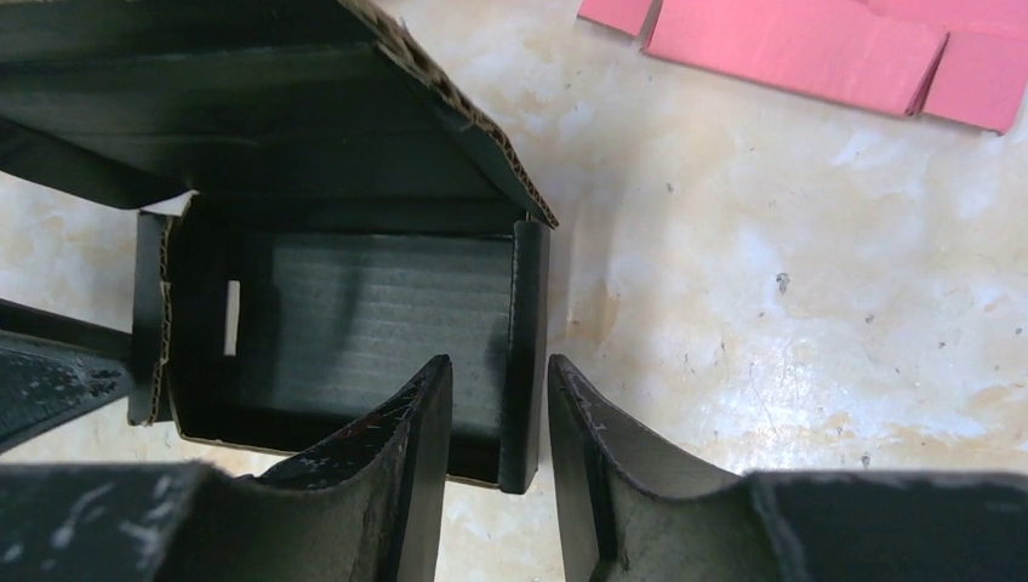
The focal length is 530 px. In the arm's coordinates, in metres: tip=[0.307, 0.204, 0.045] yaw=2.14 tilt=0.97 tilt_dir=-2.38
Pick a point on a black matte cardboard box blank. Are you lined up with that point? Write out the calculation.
Black matte cardboard box blank: pixel (348, 260)
Where the gripper would land if it went straight down: (502, 366)
Gap right in the picture ≈ -0.063 m
Gap up in the picture ≈ 0.034 m
Picture right, in the arm's axes = (cos(yaw), sin(yaw)) = (cos(2.14), sin(2.14)) = (-0.539, 0.842)
Picture up, in the arm's axes = (-sin(yaw), cos(yaw)) = (-0.842, -0.539)
Move = gap right × picture right + gap up × picture up = -0.063 × (-0.539, 0.842) + 0.034 × (-0.842, -0.539) = (0.005, -0.071) m
Goal = tip + move = (0.307, 0.204) + (0.005, -0.071) = (0.312, 0.133) m
Distance to move = √(0.005² + (-0.071)²) = 0.071 m
Lined up (within 0.02 m)? 0.071 ≥ 0.02, so no
